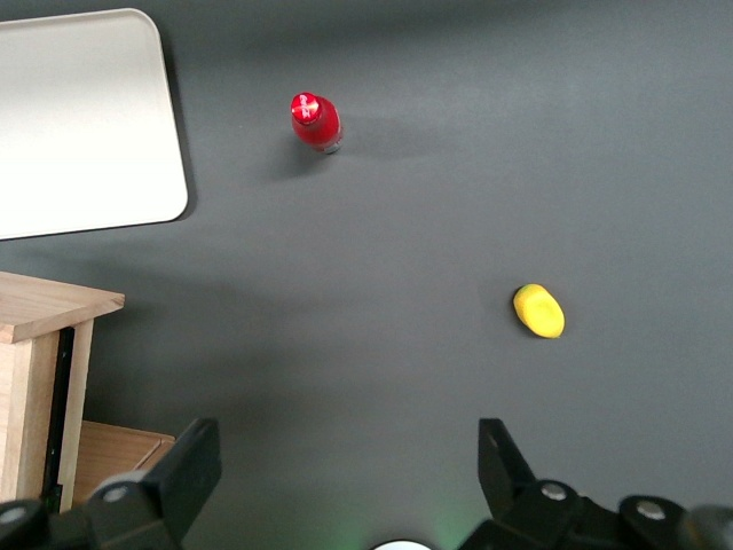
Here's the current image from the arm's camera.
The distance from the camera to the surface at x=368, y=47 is 22.6 inches.
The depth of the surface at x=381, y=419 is 26.0 inches.
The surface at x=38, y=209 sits 23.6 inches from the camera.
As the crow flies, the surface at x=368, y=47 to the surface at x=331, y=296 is 13.2 inches.
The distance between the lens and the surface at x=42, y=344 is 14.9 inches.
